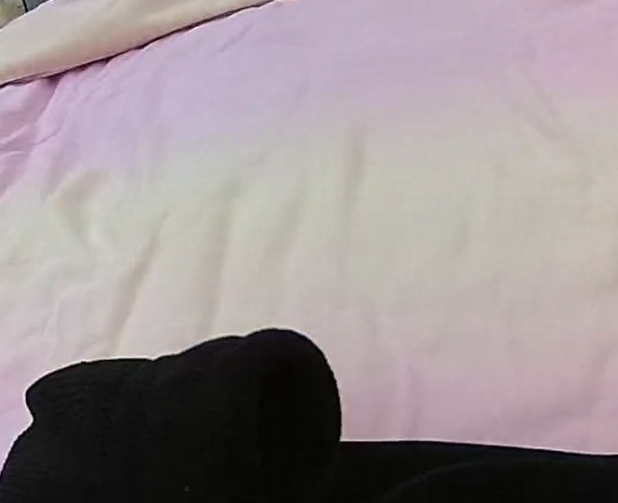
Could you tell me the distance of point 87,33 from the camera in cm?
77.5

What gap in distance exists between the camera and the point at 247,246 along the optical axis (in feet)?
1.302

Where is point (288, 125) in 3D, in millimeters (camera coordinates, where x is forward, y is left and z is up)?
(500, 13, 91)

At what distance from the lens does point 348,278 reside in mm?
356

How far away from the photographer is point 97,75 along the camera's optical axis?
752 millimetres

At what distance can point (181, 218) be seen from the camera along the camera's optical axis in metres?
0.439

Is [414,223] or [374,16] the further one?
[374,16]

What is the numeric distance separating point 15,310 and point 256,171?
0.182 m

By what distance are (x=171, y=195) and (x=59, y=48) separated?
1.401 ft

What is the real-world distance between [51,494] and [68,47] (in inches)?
29.31

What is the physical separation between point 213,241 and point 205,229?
0.056 ft

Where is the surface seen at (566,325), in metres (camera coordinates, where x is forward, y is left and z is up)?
(0.295, -0.115, -0.029)

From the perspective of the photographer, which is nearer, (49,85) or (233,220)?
(233,220)

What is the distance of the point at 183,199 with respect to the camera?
458 mm

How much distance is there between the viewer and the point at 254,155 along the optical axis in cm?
47.9

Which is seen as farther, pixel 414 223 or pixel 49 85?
pixel 49 85

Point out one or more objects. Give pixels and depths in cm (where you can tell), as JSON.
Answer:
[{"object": "pink duvet", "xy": [297, 171], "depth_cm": 44.8}, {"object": "pants", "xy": [195, 422]}]

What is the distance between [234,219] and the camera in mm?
423
